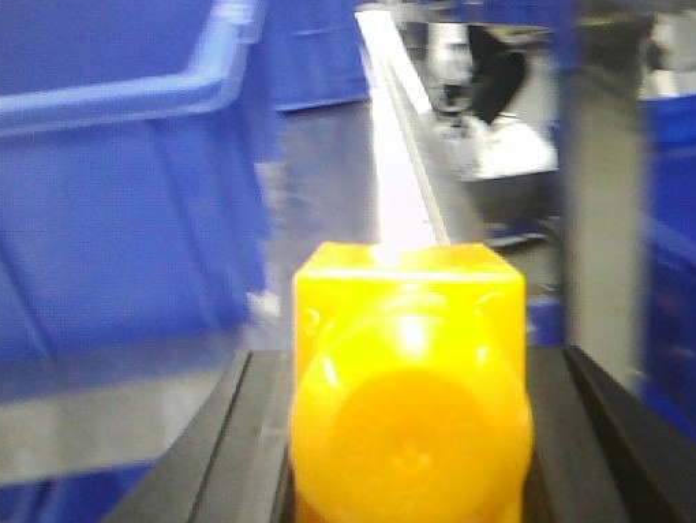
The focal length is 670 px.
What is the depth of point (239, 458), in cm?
8.6
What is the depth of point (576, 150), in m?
0.412
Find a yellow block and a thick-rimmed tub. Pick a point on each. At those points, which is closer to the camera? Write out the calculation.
Yellow block: pixel (410, 391), depth ≈ 7.8 cm
Thick-rimmed tub: pixel (108, 159), depth ≈ 37.0 cm
Comparison: 7.8 < 37.0
Closer: yellow block
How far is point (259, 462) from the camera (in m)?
0.085
